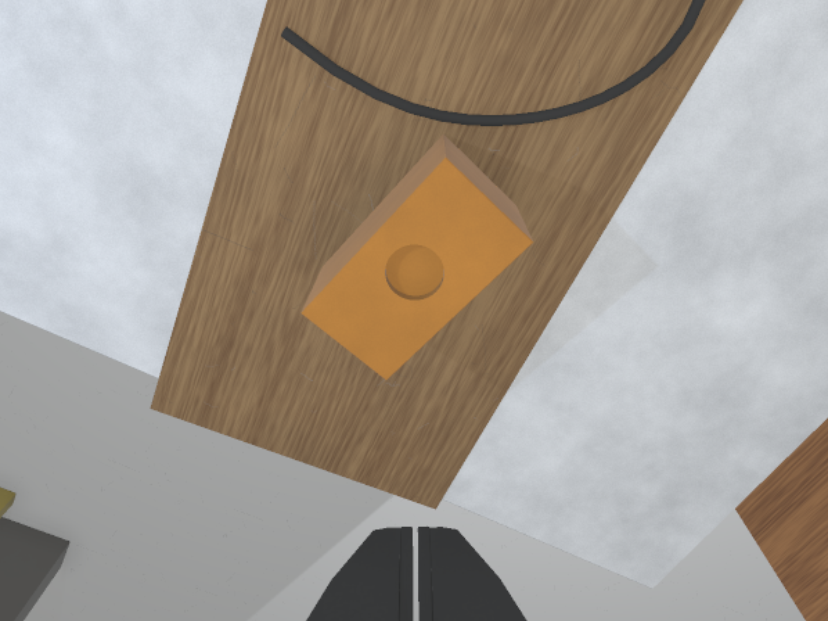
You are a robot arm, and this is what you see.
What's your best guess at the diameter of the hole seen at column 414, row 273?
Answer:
about 28 millimeters
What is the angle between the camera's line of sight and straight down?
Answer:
about 25°
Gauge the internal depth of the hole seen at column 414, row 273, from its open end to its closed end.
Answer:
about 5 millimeters
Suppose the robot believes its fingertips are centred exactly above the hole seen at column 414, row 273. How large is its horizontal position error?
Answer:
about 17 millimeters
